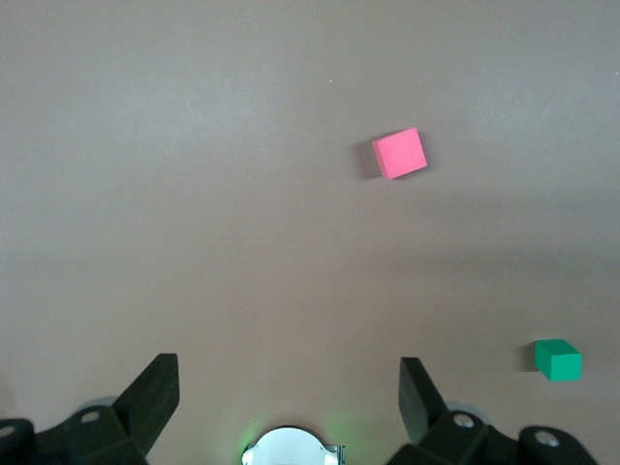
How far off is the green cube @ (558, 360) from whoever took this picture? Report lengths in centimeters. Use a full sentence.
The green cube @ (558, 360) sits 62.7 cm from the camera.
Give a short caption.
Two colored cubes before a robot gripper
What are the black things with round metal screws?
Gripper fingers
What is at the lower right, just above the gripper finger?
It is a small green cube.
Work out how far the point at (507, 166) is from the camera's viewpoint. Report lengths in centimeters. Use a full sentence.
The distance from the camera to the point at (507, 166) is 60.3 cm.
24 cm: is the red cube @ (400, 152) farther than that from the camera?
yes
